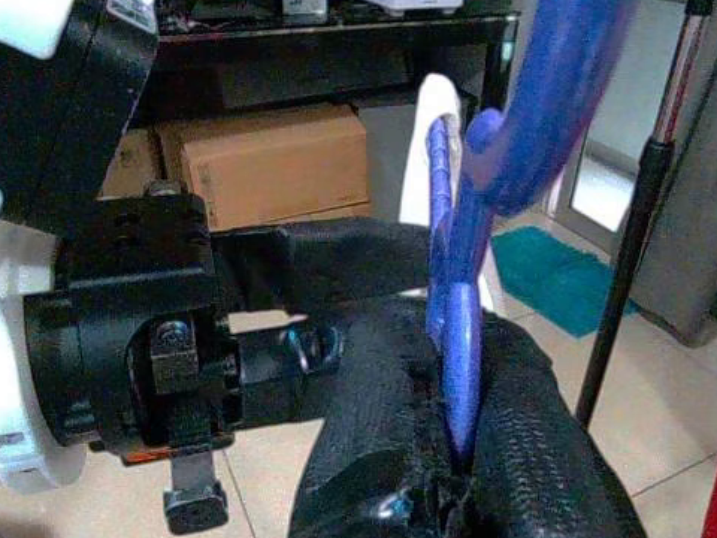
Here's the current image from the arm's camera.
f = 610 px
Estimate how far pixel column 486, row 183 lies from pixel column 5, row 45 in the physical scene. 7.9 cm
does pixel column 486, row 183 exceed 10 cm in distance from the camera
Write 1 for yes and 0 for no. 0
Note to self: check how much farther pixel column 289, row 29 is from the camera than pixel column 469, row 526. 99.5 cm
